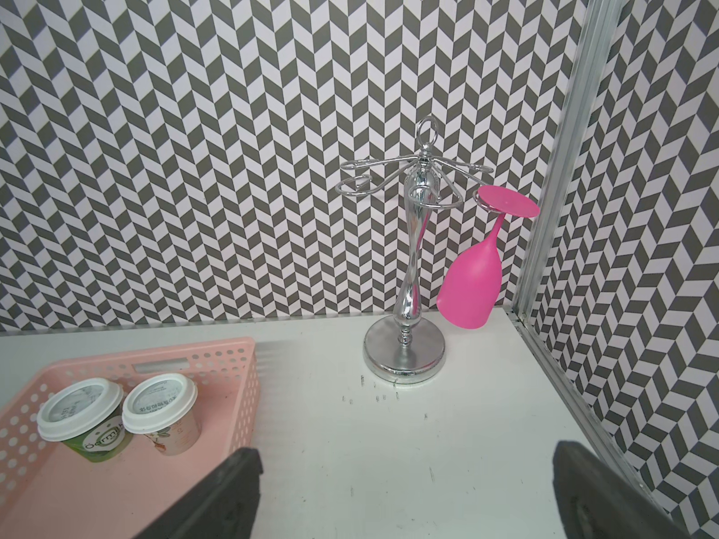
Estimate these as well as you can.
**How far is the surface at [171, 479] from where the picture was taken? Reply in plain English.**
Depth: 36.7 cm.

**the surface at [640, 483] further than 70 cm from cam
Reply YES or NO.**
NO

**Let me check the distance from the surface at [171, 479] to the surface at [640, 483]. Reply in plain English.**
About 61.1 cm, straight-line.

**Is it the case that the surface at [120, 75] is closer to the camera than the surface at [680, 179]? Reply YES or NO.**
NO

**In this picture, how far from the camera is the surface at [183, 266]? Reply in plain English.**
57.9 cm, roughly.

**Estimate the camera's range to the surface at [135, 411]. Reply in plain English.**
About 36.1 cm from the camera.

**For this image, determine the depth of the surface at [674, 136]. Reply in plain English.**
I'd say 33.6 cm.

